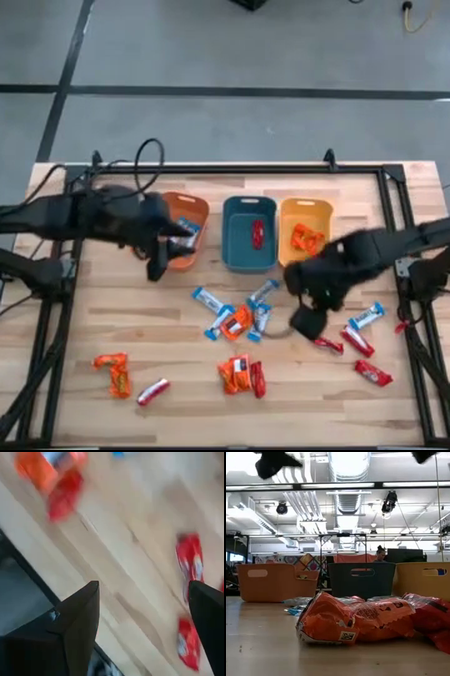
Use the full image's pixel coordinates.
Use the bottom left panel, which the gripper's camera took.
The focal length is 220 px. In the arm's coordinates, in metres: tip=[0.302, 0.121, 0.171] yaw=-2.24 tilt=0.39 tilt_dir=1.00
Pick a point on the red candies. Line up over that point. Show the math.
Red candies: at (190, 561)
Going straight down, the gripper lands at: (192, 519)
Offset right in the image ~ 0.004 m
Offset up in the image ~ -0.049 m
Image right, in the arm's axes = (cos(yaw), sin(yaw)) = (cos(-2.24), sin(-2.24)) = (-0.620, -0.784)
Image up, in the arm's axes = (-sin(yaw), cos(yaw)) = (0.784, -0.620)
Move = offset right * image right + offset up * image up = 0.004 * (-0.620, -0.784) + (-0.049) * (0.784, -0.620) = (-0.041, 0.027) m
Target = tip + move = (0.302, 0.121) + (-0.041, 0.027) = (0.261, 0.148) m
Distance to move = sqrt((-0.041)**2 + 0.027**2) = 0.049 m
Lined up before the move (within 0.02 m)? 0.049 >= 0.02, so no
